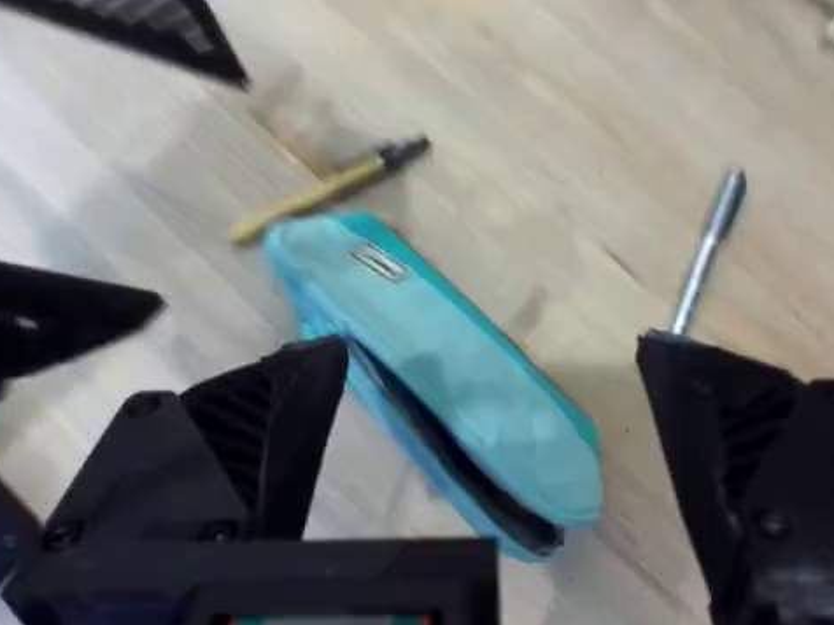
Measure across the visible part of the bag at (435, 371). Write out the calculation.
True size ≈ 23.1 cm
Opposite edges: (293, 219), (579, 524)
Apparent size = sqrt((579 - 293)^2 + (524 - 219)^2) = 418 px
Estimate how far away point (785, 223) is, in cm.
40.1
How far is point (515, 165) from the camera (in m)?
0.417
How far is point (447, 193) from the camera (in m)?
0.419
